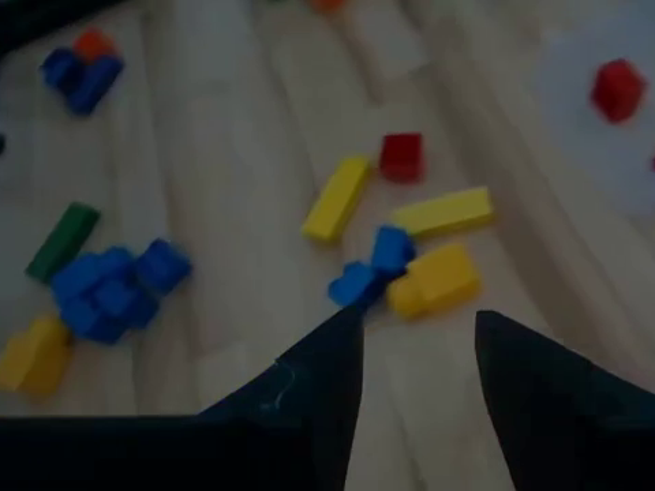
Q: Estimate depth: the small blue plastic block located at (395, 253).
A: About 30.2 cm.
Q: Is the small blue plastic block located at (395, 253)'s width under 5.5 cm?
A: yes
